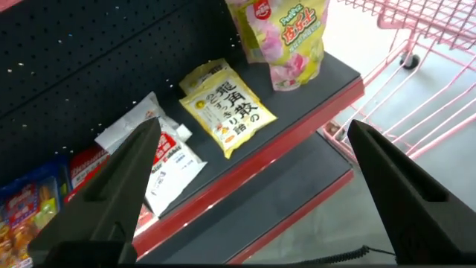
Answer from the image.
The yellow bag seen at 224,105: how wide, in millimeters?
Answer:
About 133 millimeters, judging by the image.
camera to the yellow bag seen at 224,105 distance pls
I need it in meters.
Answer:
I'd say 0.531 meters.
